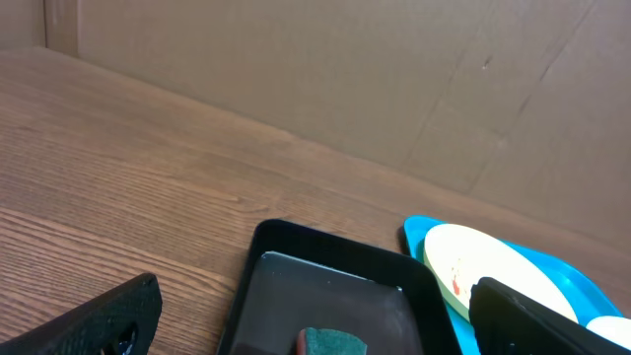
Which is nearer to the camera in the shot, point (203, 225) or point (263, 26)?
point (203, 225)

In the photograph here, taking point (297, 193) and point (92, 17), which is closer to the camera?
point (297, 193)

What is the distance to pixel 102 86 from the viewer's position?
0.537 meters

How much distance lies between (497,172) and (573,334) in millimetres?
643

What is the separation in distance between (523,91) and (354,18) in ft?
1.048

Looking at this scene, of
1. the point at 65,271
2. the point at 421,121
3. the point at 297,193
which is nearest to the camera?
the point at 65,271

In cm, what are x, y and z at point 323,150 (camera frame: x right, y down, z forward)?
(1.3, -5.3, 60.5)

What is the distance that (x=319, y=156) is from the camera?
578 millimetres

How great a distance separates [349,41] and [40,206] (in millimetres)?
477

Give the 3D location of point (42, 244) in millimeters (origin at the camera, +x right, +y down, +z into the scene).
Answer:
(-228, 55, 263)

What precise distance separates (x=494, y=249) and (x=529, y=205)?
269 millimetres

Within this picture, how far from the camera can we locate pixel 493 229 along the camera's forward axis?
557 mm

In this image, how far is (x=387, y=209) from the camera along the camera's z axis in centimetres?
49.6

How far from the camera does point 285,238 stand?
0.325m

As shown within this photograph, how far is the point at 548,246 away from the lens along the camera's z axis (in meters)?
0.572

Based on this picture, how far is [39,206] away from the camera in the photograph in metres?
0.294

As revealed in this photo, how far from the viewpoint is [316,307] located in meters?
0.298

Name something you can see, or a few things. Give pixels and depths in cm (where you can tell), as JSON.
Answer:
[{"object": "sponge", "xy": [333, 342]}, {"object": "black tray", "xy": [335, 261], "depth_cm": 33.7}]
